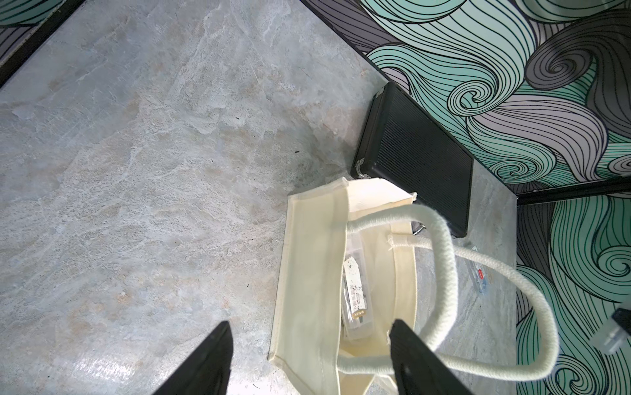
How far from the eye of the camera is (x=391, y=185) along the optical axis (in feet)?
0.915

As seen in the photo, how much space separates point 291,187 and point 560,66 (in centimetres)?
61.9

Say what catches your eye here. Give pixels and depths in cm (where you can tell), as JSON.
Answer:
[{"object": "clear case", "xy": [355, 297]}, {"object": "black briefcase", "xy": [419, 154], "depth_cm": 47.1}, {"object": "bench", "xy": [137, 171], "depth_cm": 29.2}, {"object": "open canvas bag", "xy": [311, 255], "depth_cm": 28.3}]

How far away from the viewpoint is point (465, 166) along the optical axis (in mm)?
546

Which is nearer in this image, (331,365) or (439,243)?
(439,243)

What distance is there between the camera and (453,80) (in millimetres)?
556

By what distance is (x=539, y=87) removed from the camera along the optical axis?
1.685 ft

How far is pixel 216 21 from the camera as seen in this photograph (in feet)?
1.240

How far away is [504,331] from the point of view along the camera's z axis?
2.037 feet

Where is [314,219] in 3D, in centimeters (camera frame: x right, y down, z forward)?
(0.4, 2.3, 29.4)

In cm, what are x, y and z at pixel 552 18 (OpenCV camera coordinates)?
(44.9, -31.8, 41.1)

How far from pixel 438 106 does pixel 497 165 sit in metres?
0.323

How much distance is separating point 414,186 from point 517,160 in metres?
0.524

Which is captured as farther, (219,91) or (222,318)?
(219,91)

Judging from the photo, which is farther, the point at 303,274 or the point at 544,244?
the point at 544,244

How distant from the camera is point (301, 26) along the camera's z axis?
0.462 m

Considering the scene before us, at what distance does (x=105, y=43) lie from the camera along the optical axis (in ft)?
0.987

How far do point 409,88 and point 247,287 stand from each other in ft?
2.017
